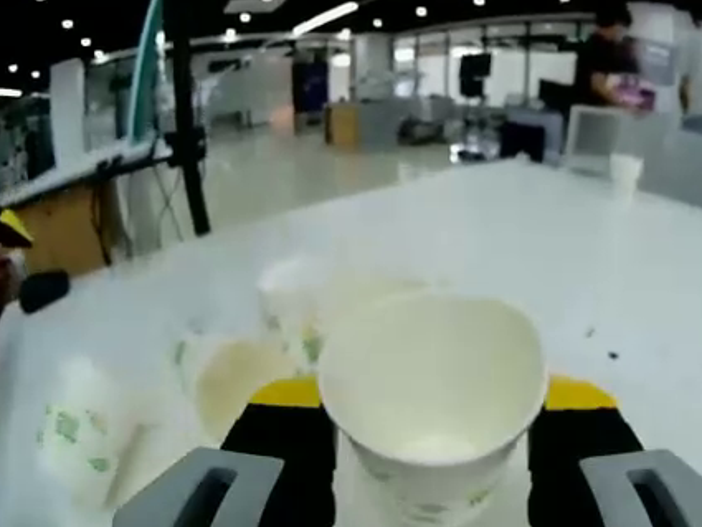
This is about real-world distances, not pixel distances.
Operator: For the log: distance between the spot at pixel [435, 33] and the spot at pixel [395, 131]? Use a full sentence.
Robot: The direct distance between the spot at pixel [435, 33] and the spot at pixel [395, 131] works out to 1.71 metres.
Operator: Of the spot at pixel [293, 407] and the spot at pixel [435, 33], which has the smaller depth? Use a full sentence.
Robot: Of the spot at pixel [293, 407] and the spot at pixel [435, 33], nearest the camera position is the spot at pixel [293, 407].
Operator: How far from the spot at pixel [379, 99] is the spot at pixel [450, 149]? Use a full sentence.
Robot: The direct distance between the spot at pixel [450, 149] and the spot at pixel [379, 99] works out to 1.28 metres.
Operator: Between the spot at pixel [293, 407] and the spot at pixel [341, 489], how far is it? Use a full sentence.
Robot: A straight line from the spot at pixel [341, 489] to the spot at pixel [293, 407] would be 0.12 metres long.
Operator: I want to know how far the spot at pixel [395, 131] is from the camera. Use a full sentence.
Robot: Seen from the camera, the spot at pixel [395, 131] lies at a depth of 4.84 metres.
Operator: What's nearer the camera in this picture, the spot at pixel [281, 56] or the spot at pixel [341, 489]? Use a full sentence.
Robot: In this photo, of the spot at pixel [281, 56] and the spot at pixel [341, 489], the one closer to the camera is the spot at pixel [341, 489].
Operator: What's the z-distance of the spot at pixel [379, 99] from the camera? Use a full sentence.
Robot: From the viewpoint of this photo, the spot at pixel [379, 99] is 4.66 metres away.
